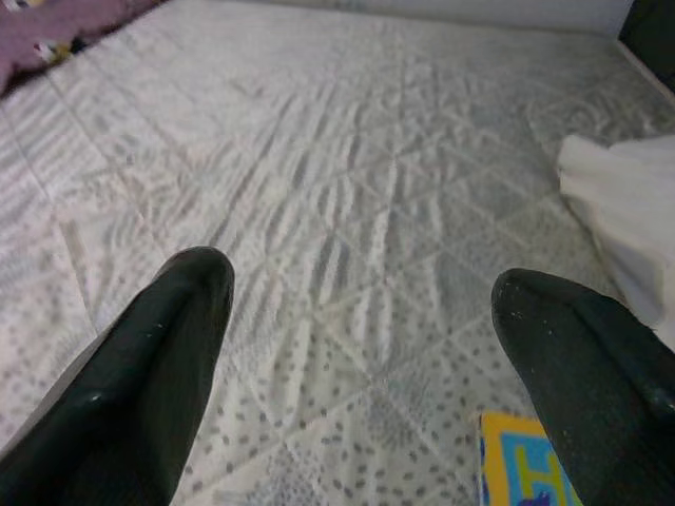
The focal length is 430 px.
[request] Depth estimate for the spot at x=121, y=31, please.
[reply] The camera is 1034 mm from the spot at x=121, y=31.
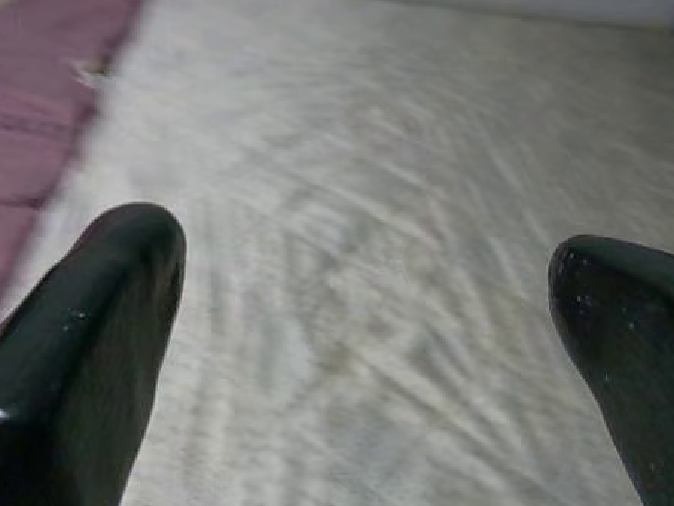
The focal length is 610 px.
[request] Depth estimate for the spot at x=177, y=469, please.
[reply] The camera is 458 mm from the spot at x=177, y=469.
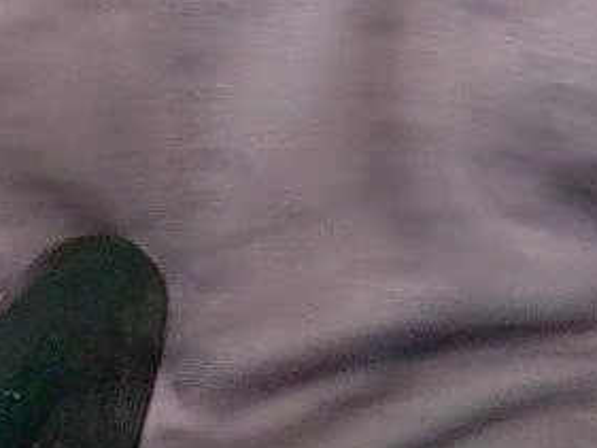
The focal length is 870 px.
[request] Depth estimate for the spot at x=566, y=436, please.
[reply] The camera is 98 mm from the spot at x=566, y=436.
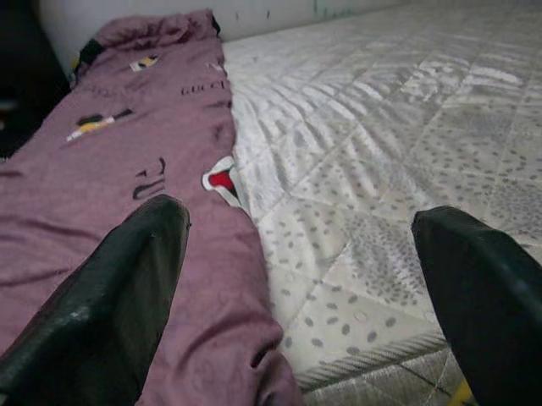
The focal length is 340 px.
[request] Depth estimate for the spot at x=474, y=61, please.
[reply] The camera is 667 mm from the spot at x=474, y=61.
